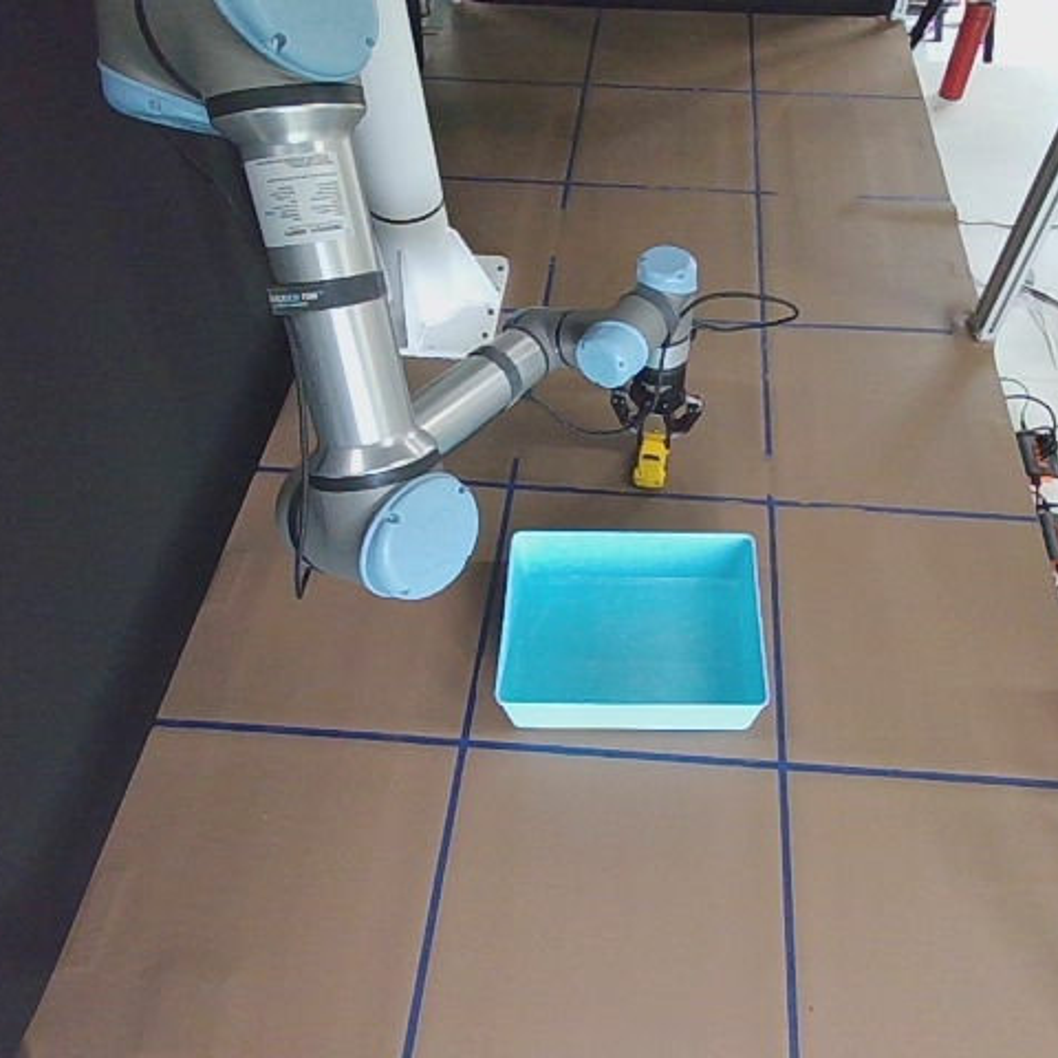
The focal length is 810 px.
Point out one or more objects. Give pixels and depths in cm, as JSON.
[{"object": "red fire extinguisher", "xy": [973, 34], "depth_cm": 195.4}]
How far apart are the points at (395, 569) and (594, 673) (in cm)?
43.8
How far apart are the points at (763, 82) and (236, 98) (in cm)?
169.6
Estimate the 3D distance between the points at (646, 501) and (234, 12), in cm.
82.1
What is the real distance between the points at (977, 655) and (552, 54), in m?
1.769
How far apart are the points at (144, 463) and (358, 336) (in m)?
0.653
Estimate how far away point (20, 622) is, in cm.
90.4
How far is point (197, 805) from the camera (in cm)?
98.2
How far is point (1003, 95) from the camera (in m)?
2.125
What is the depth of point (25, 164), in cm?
84.0
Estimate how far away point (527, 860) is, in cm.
94.3
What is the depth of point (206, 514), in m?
1.312
